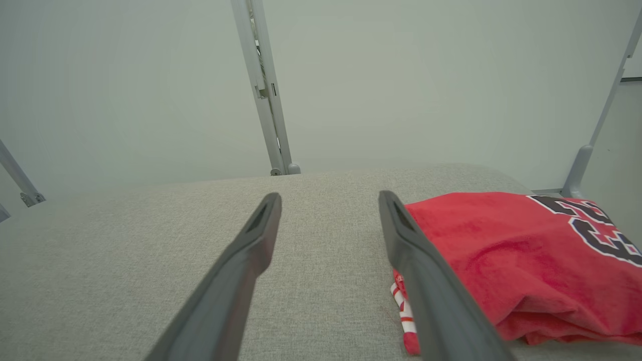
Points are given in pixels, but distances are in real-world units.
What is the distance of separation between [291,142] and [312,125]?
3.57 inches

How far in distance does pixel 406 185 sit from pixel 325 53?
442mm

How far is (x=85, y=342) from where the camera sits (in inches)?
9.01

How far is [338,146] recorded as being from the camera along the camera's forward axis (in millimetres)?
789

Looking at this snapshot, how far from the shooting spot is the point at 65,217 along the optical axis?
1.456 ft

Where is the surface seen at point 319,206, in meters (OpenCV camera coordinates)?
(-0.003, 0.042, 0.380)

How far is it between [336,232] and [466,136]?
0.626m

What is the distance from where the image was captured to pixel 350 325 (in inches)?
8.75

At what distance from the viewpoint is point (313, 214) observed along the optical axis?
1.188 feet

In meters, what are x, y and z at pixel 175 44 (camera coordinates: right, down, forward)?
(-0.397, -0.364, 0.661)

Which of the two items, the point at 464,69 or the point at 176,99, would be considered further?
the point at 176,99

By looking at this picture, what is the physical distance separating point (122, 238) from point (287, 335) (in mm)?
305

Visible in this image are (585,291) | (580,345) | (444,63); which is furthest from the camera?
(444,63)

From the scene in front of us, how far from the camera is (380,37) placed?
633 millimetres

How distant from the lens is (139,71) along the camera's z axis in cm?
69.9

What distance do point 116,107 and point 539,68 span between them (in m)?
1.230

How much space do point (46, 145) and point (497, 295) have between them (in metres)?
1.296

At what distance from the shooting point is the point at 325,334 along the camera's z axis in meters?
0.218

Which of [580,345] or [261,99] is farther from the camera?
[261,99]

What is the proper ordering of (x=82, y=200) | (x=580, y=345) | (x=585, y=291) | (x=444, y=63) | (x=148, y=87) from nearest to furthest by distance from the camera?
(x=585, y=291) → (x=580, y=345) → (x=82, y=200) → (x=444, y=63) → (x=148, y=87)

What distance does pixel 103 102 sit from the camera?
74.8 centimetres

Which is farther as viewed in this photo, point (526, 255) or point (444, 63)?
point (444, 63)

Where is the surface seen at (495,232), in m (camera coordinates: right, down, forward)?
(0.145, 0.045, 0.204)
